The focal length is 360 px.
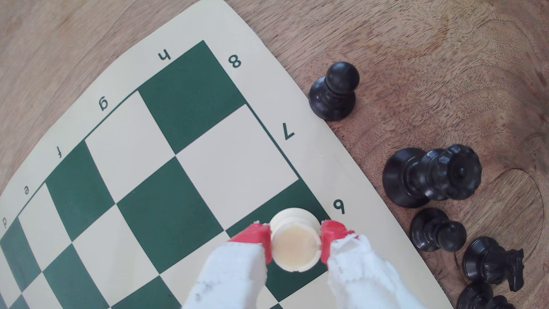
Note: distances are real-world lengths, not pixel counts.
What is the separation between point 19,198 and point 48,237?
3.4 centimetres

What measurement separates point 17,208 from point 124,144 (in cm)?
9.4

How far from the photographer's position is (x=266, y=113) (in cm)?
14.3

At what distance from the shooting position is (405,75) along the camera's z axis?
0.144m

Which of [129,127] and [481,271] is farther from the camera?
[129,127]

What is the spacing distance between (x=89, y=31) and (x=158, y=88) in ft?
0.215

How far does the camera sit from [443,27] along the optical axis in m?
0.146

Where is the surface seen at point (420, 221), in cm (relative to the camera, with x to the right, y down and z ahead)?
(5.4, 2.5, 13.4)

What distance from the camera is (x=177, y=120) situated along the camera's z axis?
14.4 cm

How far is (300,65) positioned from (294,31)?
0.055 ft

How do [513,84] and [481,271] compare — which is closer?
[481,271]

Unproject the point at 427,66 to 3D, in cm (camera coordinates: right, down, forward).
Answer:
(6.3, -4.3, 14.4)

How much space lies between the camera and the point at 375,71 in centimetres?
14.4

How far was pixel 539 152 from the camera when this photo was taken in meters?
0.139

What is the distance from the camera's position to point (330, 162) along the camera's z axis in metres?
0.141

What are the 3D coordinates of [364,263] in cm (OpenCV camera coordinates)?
(2.1, 2.9, 9.4)

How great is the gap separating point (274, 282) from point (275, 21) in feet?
0.371

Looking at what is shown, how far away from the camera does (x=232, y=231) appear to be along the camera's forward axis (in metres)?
0.139

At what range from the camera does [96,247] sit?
5.50 inches

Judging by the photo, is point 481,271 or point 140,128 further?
point 140,128

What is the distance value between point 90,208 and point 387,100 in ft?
0.473
